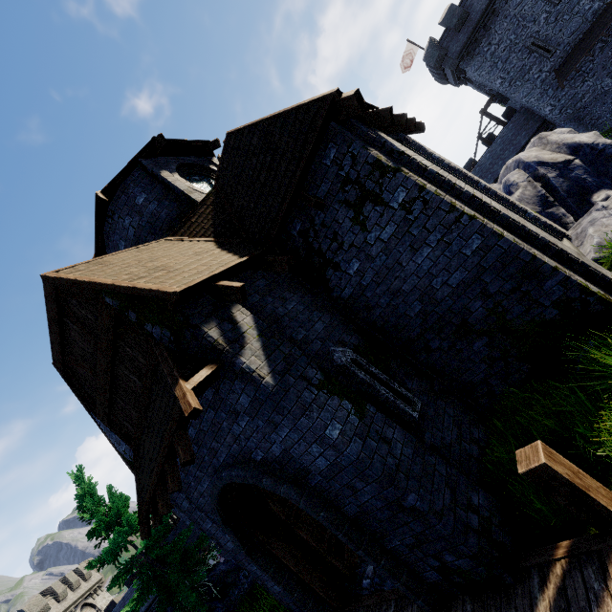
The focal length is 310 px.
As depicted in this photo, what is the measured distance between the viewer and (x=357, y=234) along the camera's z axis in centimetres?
604

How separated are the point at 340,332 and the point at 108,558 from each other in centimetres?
1423

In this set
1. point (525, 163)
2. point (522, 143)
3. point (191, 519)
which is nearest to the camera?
point (191, 519)

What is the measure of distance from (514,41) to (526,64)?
84.0 inches

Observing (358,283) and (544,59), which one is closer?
(358,283)

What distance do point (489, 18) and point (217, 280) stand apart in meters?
36.6

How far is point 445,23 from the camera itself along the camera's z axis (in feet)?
88.5

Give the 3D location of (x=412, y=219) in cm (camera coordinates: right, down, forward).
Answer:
(191, -155, 547)

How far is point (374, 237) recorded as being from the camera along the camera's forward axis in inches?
233

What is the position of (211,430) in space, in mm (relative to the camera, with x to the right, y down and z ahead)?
(-1762, 2334, 5723)

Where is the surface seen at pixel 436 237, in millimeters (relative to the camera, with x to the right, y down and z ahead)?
(2311, -1211, 5418)

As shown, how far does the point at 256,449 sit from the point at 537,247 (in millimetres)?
6010

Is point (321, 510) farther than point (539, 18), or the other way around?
point (539, 18)

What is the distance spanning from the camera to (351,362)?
18.5 feet

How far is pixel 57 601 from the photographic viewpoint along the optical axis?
3053 centimetres

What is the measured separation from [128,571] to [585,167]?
23333mm

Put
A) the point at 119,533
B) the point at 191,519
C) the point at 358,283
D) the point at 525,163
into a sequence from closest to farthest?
the point at 358,283 < the point at 191,519 < the point at 525,163 < the point at 119,533

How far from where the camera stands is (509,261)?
16.6 feet

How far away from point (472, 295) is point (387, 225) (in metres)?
1.99

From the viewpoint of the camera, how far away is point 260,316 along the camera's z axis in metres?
5.65

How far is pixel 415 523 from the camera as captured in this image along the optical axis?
420cm

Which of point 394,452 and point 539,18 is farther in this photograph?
point 539,18

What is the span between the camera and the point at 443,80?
35.2 metres
